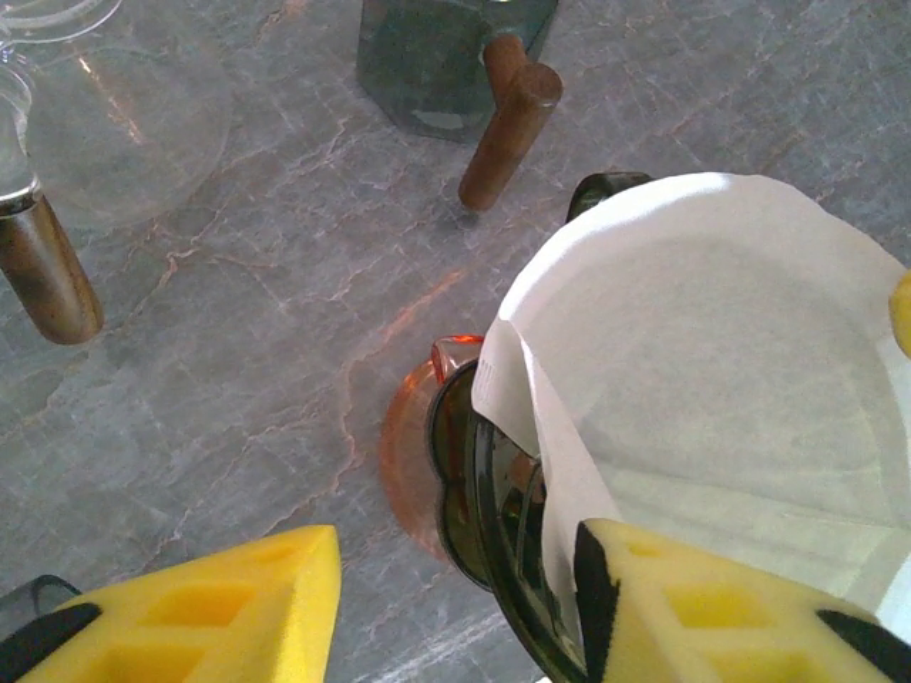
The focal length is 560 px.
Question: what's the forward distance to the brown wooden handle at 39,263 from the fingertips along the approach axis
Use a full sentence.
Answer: For the fingertips to be even with the brown wooden handle at 39,263, the arm must advance 4.0 in.

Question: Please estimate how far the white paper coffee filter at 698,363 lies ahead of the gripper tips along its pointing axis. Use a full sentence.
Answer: The remaining forward travel before the fingers are even with the white paper coffee filter at 698,363 is 2.3 in.

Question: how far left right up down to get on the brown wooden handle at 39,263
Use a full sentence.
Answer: You point straight at the brown wooden handle at 39,263 after moving 5.3 in to the left and 0.7 in up.

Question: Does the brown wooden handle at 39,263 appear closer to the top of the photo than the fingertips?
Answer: Yes.

